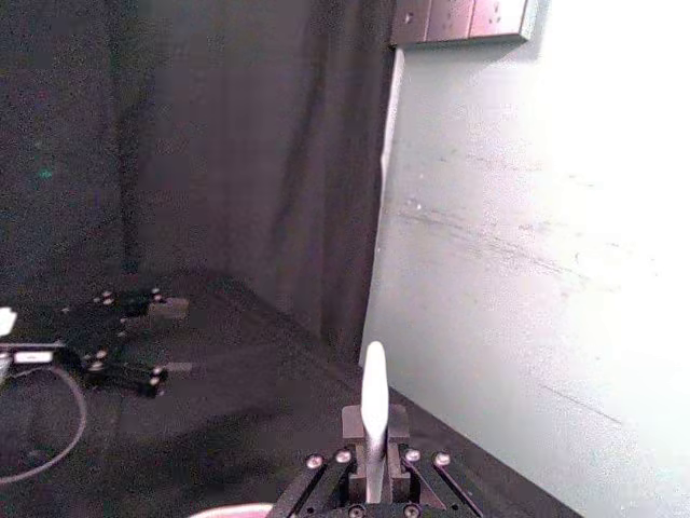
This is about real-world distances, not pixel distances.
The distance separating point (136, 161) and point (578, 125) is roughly 28.1 inches.
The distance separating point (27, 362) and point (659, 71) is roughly 29.6 inches.
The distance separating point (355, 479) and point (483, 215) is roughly 26.9 inches.
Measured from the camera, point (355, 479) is 4.8 inches away.
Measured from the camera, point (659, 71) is 21.4 inches away.
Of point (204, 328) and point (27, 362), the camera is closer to point (27, 362).
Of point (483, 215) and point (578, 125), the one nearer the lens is point (578, 125).
